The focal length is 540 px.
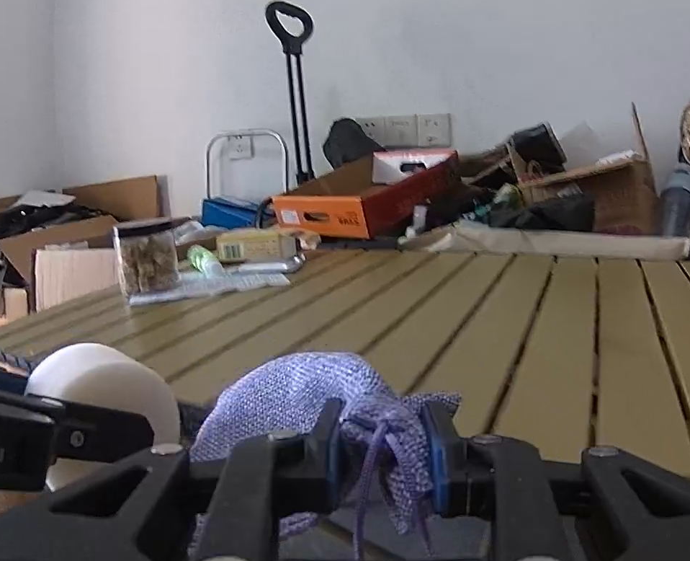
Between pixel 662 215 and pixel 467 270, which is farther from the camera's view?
pixel 662 215

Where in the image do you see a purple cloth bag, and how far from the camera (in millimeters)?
(303,402), 143 millimeters

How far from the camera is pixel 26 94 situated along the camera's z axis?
1772 mm

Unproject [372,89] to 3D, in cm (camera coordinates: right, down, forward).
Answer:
(6.9, -51.0, 136.6)

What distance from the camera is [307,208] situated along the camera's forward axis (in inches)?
37.85

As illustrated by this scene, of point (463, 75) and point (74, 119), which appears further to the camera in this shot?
point (74, 119)

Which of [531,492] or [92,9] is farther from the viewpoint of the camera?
[92,9]

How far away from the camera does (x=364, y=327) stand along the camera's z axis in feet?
1.592

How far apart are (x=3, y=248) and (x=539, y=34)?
5.136ft

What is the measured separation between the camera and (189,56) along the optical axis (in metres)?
1.582

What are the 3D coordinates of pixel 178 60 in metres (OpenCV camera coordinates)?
(-0.558, -0.720, 1.602)

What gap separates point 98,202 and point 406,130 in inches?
46.19

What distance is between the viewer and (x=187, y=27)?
1564mm

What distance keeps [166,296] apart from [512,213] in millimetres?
520

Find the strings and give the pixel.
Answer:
(364, 493)

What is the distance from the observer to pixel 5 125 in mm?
1712

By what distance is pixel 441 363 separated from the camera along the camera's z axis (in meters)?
0.388

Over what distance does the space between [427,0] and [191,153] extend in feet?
2.853

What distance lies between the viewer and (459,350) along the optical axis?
407 millimetres
